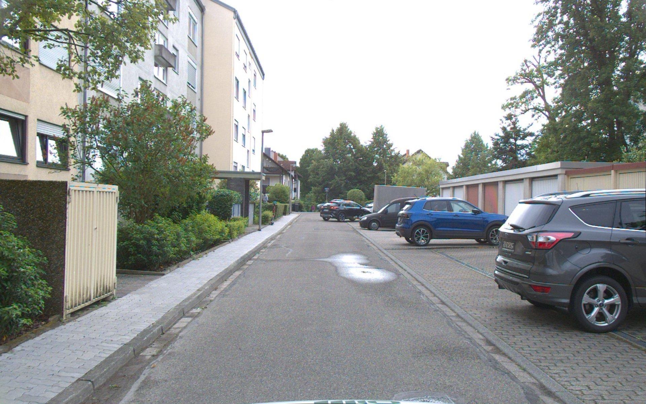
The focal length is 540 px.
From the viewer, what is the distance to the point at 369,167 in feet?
235

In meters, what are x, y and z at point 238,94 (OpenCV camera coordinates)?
(-6.38, -7.06, 38.73)

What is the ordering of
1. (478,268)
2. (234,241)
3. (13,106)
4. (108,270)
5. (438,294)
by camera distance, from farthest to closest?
(234,241)
(13,106)
(478,268)
(438,294)
(108,270)

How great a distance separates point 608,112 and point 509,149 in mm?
8282

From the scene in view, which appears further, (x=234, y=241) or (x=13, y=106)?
(x=234, y=241)

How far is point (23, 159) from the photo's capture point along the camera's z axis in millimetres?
14428

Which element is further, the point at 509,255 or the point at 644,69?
the point at 644,69

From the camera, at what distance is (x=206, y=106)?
116ft

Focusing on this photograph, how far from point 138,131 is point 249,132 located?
34.5 meters

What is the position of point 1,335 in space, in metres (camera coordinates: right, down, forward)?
(-3.12, 1.25, 5.19)

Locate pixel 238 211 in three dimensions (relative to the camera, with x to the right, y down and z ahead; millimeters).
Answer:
(-4061, 537, 24512)

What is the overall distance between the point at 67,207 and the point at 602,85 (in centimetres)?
3846

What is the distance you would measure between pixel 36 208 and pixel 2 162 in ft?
27.9

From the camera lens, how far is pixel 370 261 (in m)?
13.7

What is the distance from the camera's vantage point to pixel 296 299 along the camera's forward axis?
333 inches

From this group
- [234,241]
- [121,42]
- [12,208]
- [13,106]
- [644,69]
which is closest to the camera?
[12,208]

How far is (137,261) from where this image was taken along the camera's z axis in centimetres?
1026

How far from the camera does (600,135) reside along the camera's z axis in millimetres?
33766

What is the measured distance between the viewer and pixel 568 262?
22.1ft

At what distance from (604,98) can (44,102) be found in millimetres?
31342

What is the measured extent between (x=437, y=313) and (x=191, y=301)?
353 centimetres

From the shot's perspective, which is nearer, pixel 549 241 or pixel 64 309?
pixel 64 309

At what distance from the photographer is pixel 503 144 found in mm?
39597
